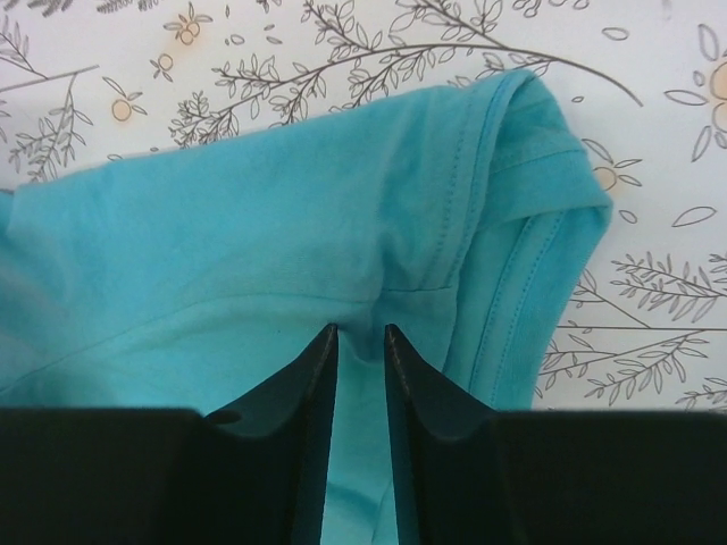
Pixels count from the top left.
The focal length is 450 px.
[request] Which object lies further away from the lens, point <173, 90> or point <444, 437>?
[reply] point <173, 90>
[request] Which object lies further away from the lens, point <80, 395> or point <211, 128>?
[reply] point <80, 395>
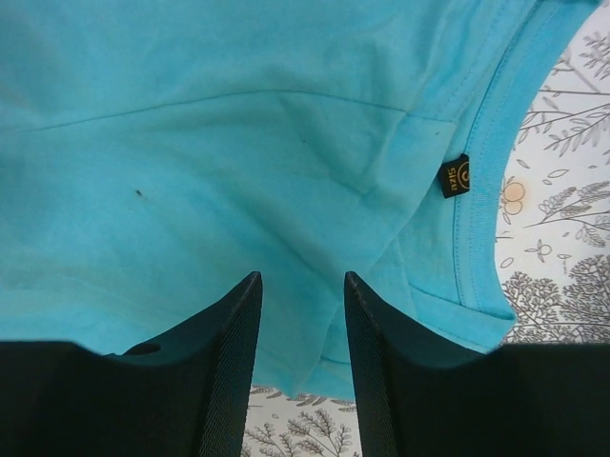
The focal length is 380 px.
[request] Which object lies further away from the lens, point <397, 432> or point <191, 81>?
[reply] point <191, 81>
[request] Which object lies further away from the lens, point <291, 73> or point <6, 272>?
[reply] point <6, 272>
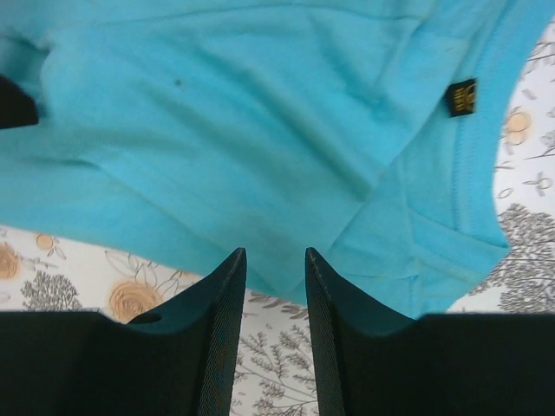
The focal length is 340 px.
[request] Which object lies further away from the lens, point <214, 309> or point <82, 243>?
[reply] point <82, 243>
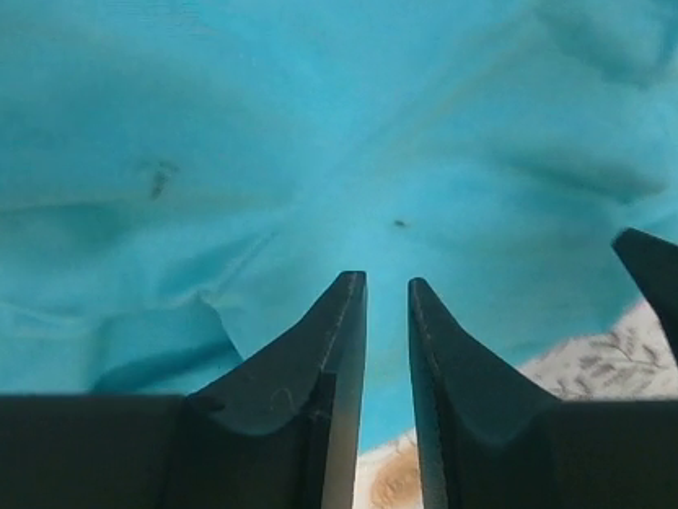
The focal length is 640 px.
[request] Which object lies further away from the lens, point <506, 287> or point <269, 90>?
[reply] point <506, 287>
